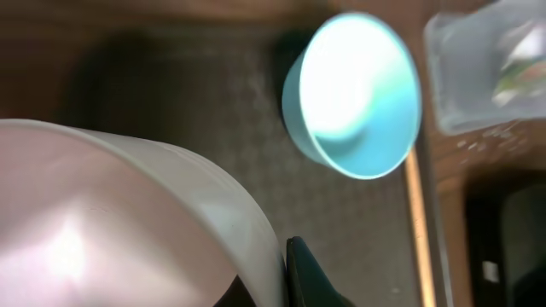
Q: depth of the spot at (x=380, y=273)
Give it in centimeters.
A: Roughly 28.1cm
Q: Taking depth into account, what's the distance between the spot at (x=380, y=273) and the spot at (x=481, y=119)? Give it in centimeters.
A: Roughly 26.8cm
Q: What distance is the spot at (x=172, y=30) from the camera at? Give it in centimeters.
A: Roughly 18.7cm
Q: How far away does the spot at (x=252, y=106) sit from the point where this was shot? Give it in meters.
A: Roughly 0.214m
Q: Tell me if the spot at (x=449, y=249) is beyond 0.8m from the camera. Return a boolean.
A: False
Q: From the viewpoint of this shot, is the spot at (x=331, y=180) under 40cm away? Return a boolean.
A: True
